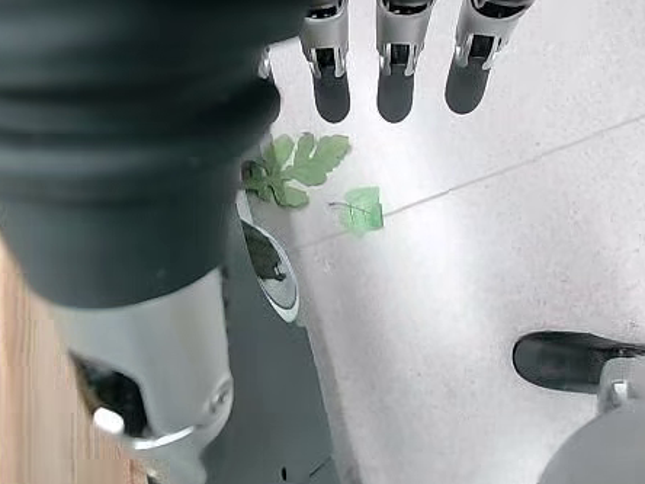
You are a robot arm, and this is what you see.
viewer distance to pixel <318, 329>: 68.9cm.
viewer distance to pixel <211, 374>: 8.3cm.
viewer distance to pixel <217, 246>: 6.9cm.
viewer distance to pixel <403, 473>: 62.6cm.
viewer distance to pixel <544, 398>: 57.6cm.
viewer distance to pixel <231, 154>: 6.1cm.
